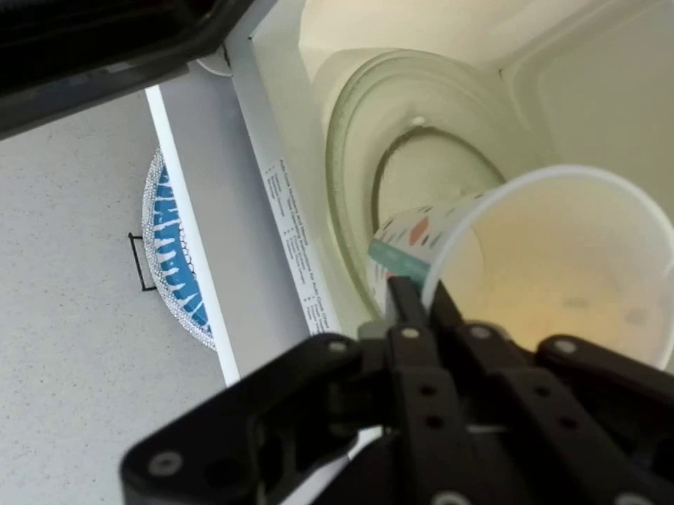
Locate the cup with one point.

(574,266)

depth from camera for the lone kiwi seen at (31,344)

can't see any lone kiwi

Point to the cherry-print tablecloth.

no cherry-print tablecloth in view

Camera-to-pixel (34,443) range?

around 66.1 centimeters

